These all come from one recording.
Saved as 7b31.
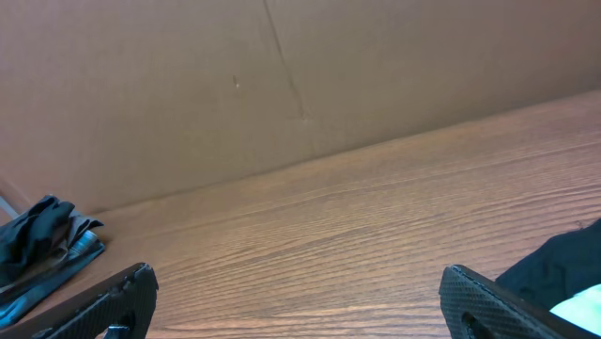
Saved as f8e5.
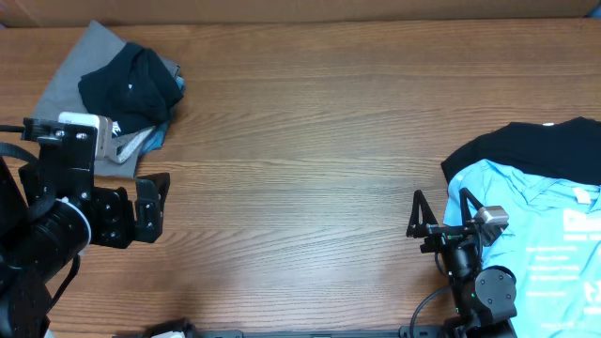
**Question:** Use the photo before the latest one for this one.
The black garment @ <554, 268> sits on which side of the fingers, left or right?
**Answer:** right

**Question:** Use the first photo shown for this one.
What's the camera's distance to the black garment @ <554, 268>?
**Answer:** 25.2 centimetres

